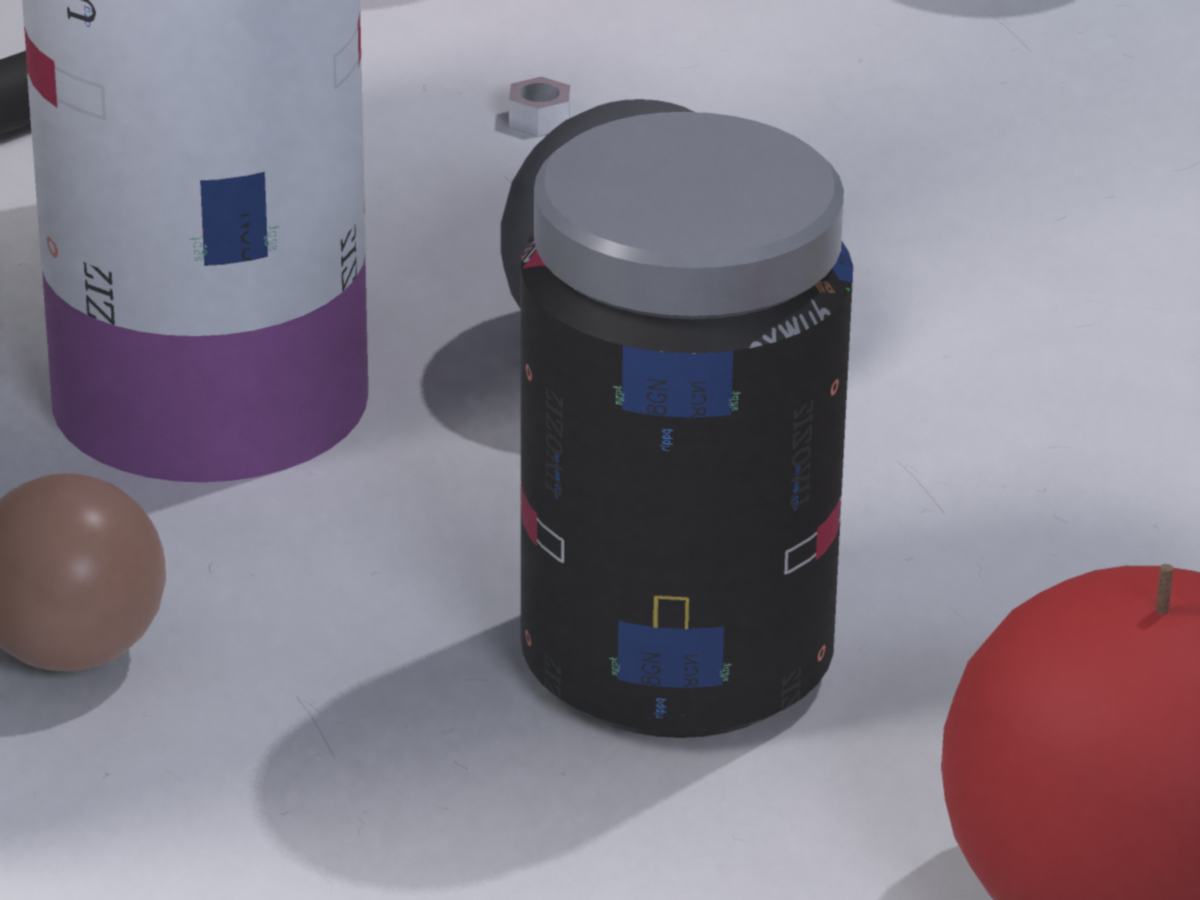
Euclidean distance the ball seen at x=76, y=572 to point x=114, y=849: 0.062 m
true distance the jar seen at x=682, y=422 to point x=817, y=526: 0.048 m
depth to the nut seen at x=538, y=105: 1.105 m
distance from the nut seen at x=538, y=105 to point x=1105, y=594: 0.343 m
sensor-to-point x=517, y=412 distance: 0.994 m
